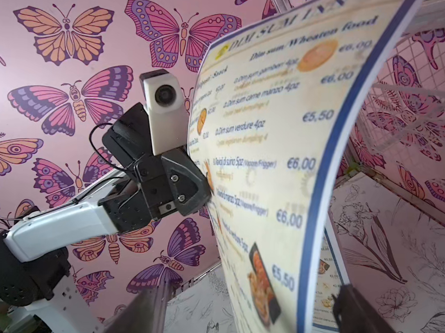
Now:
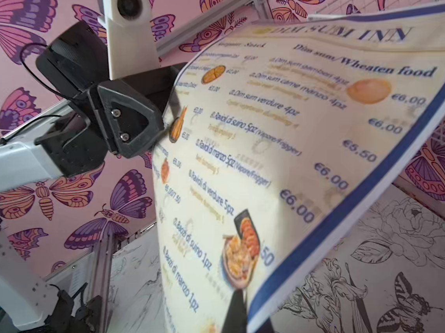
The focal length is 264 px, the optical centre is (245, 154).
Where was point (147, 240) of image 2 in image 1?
[199, 290]
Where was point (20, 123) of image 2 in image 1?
[97, 178]
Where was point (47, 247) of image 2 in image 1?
[112, 289]
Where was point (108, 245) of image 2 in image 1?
[164, 292]
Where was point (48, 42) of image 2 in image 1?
[125, 109]
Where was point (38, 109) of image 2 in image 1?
[113, 164]
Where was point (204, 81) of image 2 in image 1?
moved
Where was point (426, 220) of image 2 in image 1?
out of view
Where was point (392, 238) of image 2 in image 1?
out of view
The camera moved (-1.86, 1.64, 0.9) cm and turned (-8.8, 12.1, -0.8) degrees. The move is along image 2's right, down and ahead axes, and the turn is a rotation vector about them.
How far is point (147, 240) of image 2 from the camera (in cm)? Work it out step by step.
In image 1: (199, 290)
Lens distortion: small, but non-square pixels can throw off triangulation
Depth by eye: about 77.5 cm
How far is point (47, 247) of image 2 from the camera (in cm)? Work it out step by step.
In image 1: (112, 289)
Lens distortion: small, but non-square pixels can throw off triangulation
Depth by eye: about 81.7 cm
